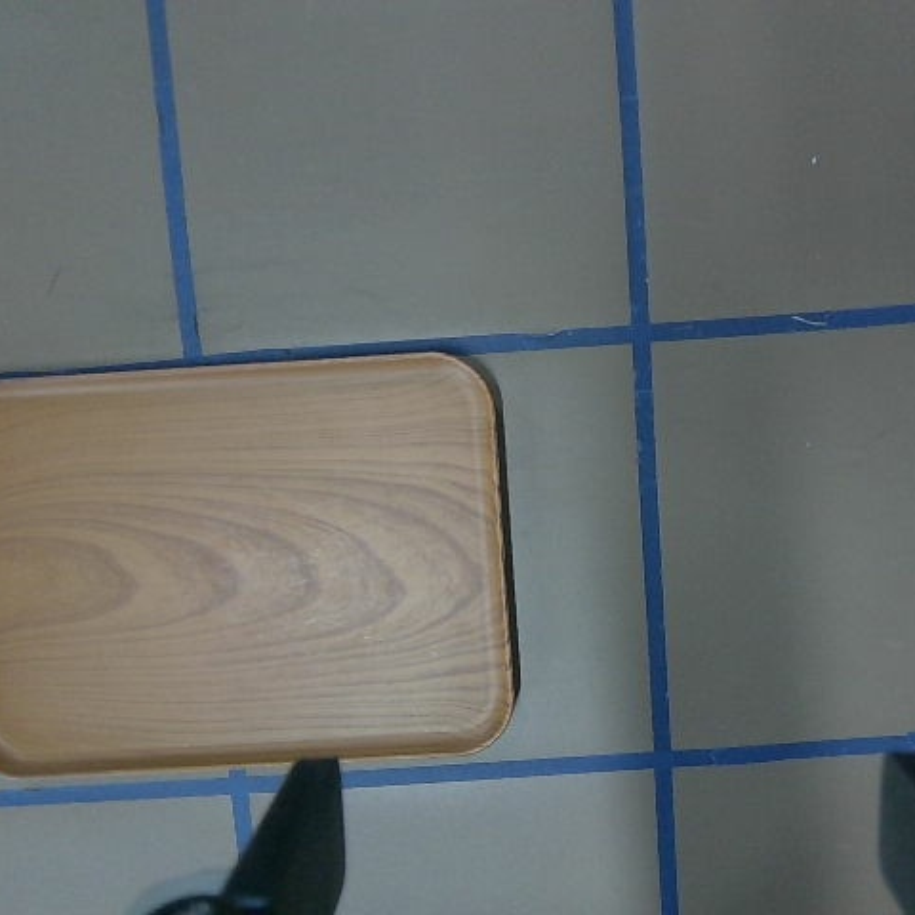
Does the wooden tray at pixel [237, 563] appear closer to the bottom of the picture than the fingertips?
No.
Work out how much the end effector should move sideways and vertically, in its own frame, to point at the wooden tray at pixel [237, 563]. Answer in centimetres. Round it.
Left by 18 centimetres; down by 4 centimetres.
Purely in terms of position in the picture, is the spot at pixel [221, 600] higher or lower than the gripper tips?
Higher.
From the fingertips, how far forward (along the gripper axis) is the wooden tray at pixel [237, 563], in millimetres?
Approx. 329 millimetres.
